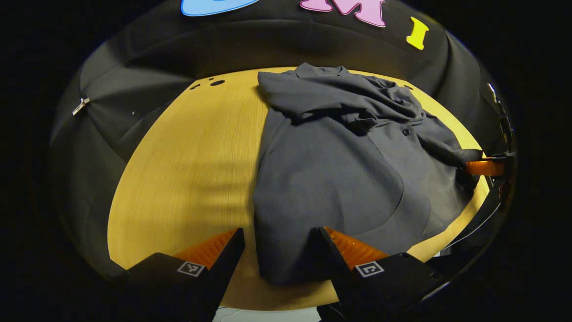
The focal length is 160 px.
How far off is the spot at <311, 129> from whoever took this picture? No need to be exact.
24 cm

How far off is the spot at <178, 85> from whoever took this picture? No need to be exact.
47 cm

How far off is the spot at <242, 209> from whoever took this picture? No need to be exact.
17 cm

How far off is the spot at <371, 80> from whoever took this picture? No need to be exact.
43 cm

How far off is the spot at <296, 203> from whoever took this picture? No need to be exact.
16 cm

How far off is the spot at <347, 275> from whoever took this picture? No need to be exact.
6 cm

